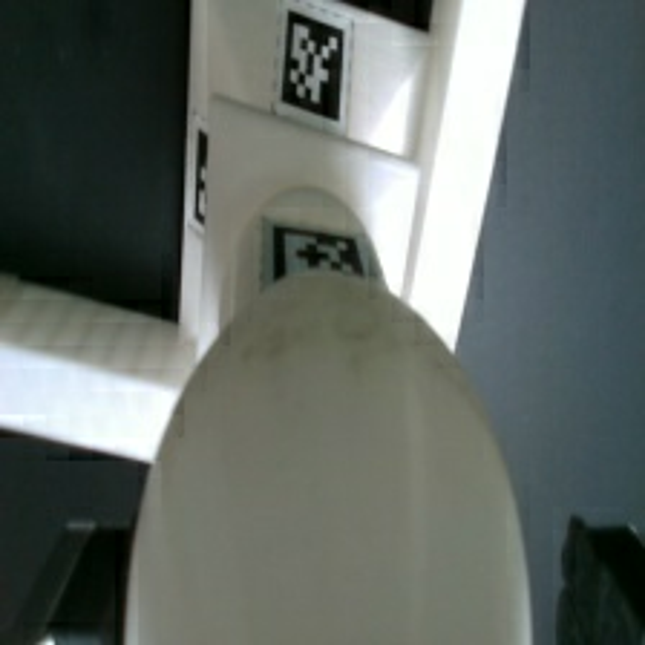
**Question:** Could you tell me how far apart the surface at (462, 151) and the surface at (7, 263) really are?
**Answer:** 180 millimeters

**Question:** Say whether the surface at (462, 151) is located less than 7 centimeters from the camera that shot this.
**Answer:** no

